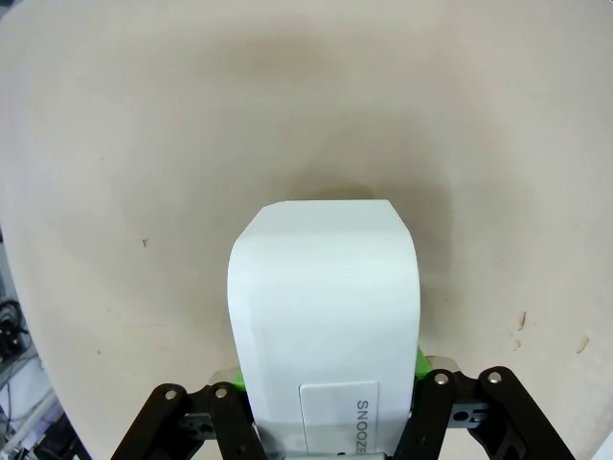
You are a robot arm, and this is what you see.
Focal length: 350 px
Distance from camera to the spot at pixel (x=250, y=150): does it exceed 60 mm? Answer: Yes
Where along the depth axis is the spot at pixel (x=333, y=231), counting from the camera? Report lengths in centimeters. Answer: 8.9 cm
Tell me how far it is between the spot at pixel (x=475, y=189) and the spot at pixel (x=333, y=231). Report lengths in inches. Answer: 3.2 in
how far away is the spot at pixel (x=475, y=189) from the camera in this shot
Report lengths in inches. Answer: 5.3 in
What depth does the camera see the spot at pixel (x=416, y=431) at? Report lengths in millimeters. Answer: 75 mm
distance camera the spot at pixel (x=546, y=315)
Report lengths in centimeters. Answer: 14.9 cm
